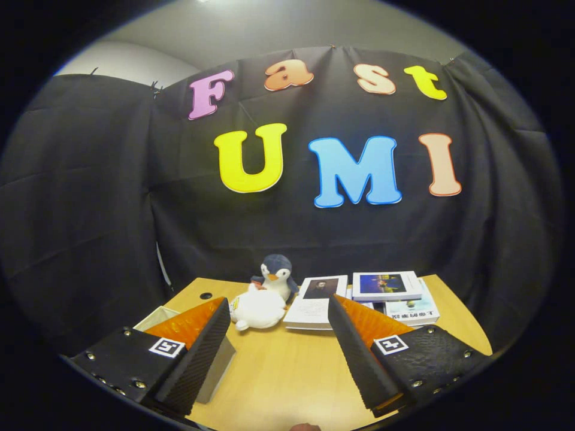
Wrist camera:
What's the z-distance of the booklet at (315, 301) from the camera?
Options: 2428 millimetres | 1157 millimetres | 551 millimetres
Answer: 551 millimetres
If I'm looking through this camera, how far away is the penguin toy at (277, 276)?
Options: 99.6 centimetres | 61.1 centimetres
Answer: 61.1 centimetres
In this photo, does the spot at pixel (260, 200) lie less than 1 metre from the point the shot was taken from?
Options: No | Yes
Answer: Yes
